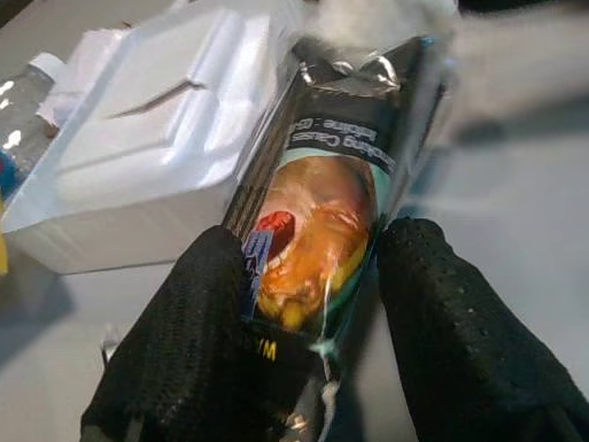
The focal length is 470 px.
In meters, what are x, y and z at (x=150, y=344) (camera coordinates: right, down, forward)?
(-0.020, 0.018, 0.066)

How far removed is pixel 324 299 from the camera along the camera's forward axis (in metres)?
0.09

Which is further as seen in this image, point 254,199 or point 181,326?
point 254,199

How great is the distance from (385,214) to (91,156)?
109 mm

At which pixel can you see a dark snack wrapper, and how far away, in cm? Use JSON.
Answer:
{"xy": [323, 206], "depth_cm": 9.6}

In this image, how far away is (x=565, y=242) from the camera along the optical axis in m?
0.10

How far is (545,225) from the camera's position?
0.354ft

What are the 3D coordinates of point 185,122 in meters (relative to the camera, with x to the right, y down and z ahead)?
(-0.035, -0.031, 0.147)

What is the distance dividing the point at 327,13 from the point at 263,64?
1.76 inches

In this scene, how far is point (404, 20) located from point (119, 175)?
0.308 ft

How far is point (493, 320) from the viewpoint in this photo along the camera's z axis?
67mm

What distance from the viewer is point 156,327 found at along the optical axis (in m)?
0.07

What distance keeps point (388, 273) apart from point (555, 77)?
0.286 feet

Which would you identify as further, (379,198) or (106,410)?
(379,198)

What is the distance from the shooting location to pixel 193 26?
19.2 cm

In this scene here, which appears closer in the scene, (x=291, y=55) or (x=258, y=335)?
(x=258, y=335)

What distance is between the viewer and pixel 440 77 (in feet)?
0.40

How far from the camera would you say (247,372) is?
0.266ft
